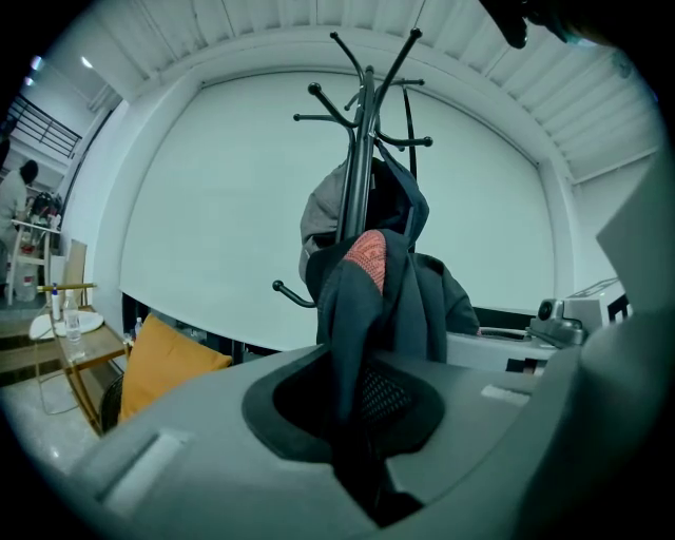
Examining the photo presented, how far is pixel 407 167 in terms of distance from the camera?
678 millimetres

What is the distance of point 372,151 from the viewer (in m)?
0.24

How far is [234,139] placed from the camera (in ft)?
2.11

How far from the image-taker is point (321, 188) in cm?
29.8

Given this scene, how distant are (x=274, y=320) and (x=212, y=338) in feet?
1.27

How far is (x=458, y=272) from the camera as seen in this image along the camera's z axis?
650mm

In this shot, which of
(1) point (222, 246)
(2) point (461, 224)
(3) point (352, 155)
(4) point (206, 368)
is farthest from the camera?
(2) point (461, 224)

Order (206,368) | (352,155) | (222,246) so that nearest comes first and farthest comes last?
1. (352,155)
2. (206,368)
3. (222,246)

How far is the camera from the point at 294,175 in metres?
0.64

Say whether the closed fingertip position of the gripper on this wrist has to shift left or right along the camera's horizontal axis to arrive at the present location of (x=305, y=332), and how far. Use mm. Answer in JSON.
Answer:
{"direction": "left", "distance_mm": 134}

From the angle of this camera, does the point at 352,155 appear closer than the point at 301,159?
Yes

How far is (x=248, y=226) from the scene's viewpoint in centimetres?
60.8

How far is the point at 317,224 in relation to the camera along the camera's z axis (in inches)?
10.87

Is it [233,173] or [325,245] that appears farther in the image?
[233,173]

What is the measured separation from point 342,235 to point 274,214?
0.49 meters

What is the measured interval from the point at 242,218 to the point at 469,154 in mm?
1386

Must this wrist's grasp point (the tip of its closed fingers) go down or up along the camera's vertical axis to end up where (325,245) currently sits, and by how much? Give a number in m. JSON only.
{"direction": "up", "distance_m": 0.093}

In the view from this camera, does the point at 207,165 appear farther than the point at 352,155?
Yes

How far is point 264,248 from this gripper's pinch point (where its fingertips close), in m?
0.59

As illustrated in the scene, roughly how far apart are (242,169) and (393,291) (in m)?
0.88

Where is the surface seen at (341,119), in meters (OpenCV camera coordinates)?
(0.007, -0.261, 0.221)

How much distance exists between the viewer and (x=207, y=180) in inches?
24.27

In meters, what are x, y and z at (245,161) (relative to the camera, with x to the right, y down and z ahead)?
(-0.454, -0.519, 0.635)

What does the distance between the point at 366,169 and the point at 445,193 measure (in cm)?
70.7

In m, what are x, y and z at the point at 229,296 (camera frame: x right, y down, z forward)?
(-0.446, 0.124, 0.577)

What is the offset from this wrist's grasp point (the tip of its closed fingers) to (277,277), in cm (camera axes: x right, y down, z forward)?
(-24.1, -1.0, 48.9)

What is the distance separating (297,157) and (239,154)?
320mm
